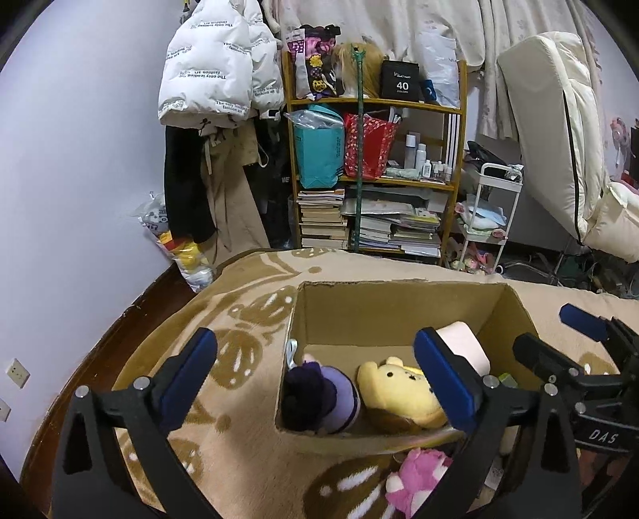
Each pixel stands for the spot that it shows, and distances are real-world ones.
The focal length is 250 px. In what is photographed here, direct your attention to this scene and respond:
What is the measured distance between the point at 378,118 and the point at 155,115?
3.163ft

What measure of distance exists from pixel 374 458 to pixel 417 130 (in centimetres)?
124.0

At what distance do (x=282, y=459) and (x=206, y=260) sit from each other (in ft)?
3.146

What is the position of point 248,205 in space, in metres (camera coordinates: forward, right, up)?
(0.977, -0.279, 0.230)

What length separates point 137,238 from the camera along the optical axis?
86.9 cm

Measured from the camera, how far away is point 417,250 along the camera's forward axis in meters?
1.064

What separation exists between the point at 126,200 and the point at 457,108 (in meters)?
1.364

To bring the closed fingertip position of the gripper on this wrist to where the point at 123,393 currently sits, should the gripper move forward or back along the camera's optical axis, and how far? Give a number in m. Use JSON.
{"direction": "back", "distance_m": 0.077}

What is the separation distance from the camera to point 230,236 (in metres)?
1.048

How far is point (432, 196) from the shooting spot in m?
0.985

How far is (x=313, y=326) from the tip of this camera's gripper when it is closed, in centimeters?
15.2

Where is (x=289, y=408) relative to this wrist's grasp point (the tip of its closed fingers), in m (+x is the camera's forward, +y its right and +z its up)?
(0.016, -0.018, -0.066)

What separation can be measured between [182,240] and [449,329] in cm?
98.5

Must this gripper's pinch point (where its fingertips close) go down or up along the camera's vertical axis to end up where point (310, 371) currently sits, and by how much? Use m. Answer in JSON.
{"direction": "down", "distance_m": 0.048}

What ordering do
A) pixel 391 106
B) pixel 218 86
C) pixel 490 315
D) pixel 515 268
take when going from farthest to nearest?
pixel 515 268
pixel 391 106
pixel 218 86
pixel 490 315

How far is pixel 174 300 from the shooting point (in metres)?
1.091

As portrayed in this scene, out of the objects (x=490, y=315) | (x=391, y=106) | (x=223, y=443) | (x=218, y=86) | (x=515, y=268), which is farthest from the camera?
(x=515, y=268)

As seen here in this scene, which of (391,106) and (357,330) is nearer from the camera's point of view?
(357,330)

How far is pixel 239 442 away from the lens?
202 millimetres

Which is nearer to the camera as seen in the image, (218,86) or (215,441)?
(215,441)

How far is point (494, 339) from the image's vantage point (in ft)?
0.775

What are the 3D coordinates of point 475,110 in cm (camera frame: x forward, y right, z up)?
(85.8, 78.6, 74.0)

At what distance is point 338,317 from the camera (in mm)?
265

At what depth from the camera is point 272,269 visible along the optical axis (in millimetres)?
491

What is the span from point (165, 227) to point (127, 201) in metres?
0.215

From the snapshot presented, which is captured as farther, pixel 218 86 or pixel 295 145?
pixel 295 145

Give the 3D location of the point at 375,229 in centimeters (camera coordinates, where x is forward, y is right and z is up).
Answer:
(106.4, 26.1, 13.8)
